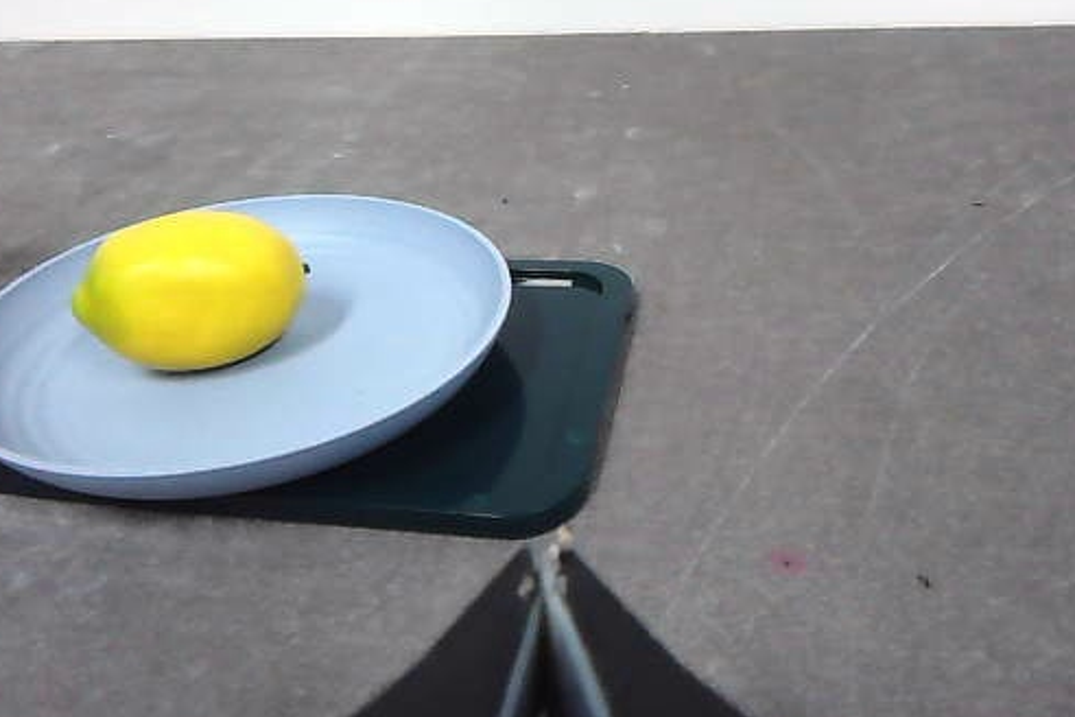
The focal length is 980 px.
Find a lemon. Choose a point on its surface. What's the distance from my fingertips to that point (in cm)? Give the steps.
Where the fingertips would meet: at (551, 620), depth ≈ 12.3 cm
Lemon: at (184, 289), depth ≈ 33.4 cm
Forward = object depth - fingertip depth = 33.4 - 12.3 = 21.1 cm
Right of the fingertips ≈ -12.3 cm
Down from the fingertips ≈ -6.2 cm
Distance = √(forward² + right² + down²) = √(21.1² + (-12.3)² + (-6.2)²) = 25.2 cm
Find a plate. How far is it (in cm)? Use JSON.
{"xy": [403, 311], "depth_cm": 38.7}
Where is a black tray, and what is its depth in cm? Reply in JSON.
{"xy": [505, 462], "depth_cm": 31.8}
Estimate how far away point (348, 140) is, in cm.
57.6
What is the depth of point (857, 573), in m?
0.278
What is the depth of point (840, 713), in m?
0.241
